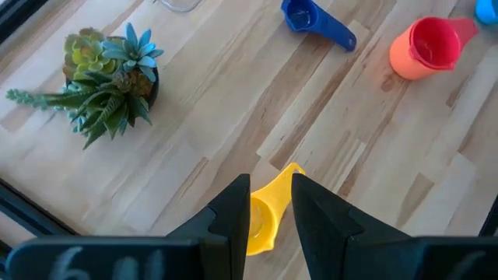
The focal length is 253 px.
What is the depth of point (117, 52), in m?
0.259
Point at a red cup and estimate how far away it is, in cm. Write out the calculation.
Position in the image: (432, 43)
Opposite edges: (426, 16), (440, 71)
Size in pixels = √((440 − 426)² + (71 − 16)²) = 57 px
True size ≈ 8.5 cm
Distance from the camera = focal length × true size ÷ size in pixels = 253 × 8.5 ÷ 57 = 37.7 cm
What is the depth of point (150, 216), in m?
0.332
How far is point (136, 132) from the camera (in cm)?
34.5
